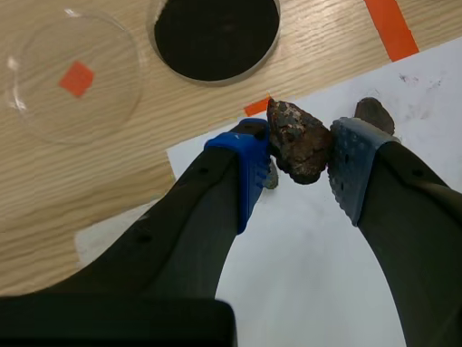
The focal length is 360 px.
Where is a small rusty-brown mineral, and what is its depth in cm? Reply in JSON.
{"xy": [301, 142], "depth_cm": 13.7}
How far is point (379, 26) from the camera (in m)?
0.24
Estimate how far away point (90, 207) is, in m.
0.23
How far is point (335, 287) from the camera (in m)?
0.21
